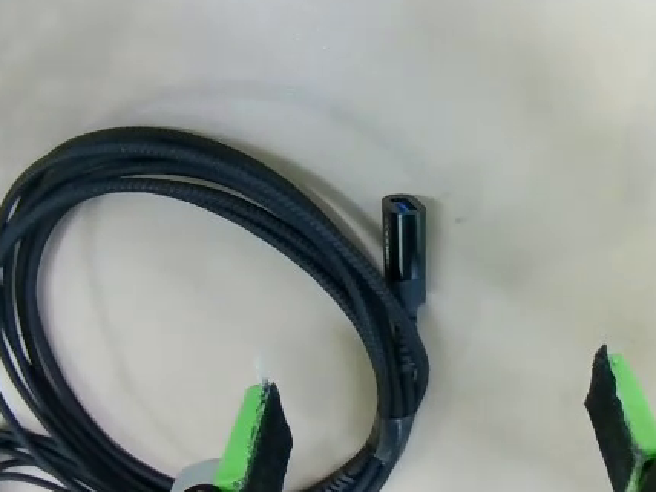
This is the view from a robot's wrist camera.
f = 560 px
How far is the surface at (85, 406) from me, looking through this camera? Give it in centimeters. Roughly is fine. 21 centimeters
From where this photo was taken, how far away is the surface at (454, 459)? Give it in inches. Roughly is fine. 8 inches
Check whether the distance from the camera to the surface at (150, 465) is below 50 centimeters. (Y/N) Y
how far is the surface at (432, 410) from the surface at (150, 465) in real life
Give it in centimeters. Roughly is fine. 13 centimeters
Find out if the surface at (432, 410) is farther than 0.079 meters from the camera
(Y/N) Y
